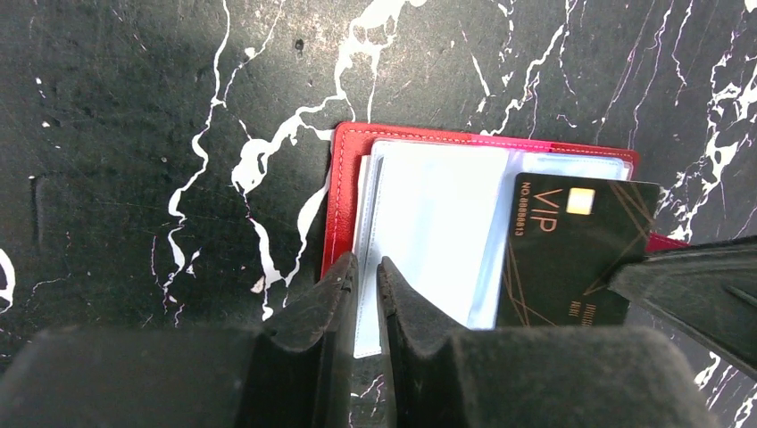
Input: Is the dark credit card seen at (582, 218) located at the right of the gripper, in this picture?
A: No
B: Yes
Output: B
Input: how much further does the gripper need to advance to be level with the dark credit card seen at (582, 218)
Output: 2 cm.
